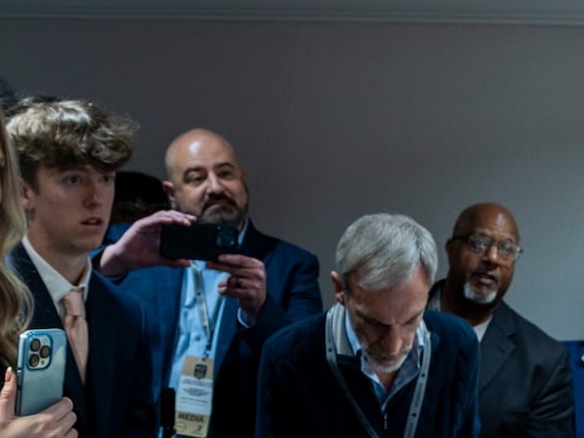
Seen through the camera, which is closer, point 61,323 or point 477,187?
point 61,323

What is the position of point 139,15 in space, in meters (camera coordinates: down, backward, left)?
(-0.88, -4.78, 0.66)

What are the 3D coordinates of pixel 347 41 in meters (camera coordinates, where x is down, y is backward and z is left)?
(-0.74, -4.46, -0.24)

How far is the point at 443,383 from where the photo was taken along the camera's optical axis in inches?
95.3

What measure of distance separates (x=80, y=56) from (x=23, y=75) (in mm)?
293

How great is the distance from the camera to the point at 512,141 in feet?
13.7

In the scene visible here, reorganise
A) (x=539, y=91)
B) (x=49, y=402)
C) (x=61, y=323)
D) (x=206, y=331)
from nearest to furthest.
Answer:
(x=49, y=402)
(x=61, y=323)
(x=206, y=331)
(x=539, y=91)

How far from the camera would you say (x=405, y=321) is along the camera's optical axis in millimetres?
2291

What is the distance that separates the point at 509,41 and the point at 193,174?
1493 mm

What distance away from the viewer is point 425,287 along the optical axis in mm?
2336

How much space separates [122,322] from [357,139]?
2222 mm

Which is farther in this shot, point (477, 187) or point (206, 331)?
point (477, 187)

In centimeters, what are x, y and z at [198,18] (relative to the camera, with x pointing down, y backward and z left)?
(-86, -470, 40)

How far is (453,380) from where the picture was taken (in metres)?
2.45

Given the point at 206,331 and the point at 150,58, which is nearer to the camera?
the point at 206,331

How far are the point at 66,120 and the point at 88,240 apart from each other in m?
0.30

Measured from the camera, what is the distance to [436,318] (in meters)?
2.55

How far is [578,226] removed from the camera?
4.06 m

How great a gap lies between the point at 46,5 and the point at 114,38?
317mm

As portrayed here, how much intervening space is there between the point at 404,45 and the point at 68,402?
3.04 m

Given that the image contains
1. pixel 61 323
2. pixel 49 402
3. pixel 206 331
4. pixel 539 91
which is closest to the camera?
pixel 49 402

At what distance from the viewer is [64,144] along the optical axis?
245 centimetres

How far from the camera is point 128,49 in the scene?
15.8 ft
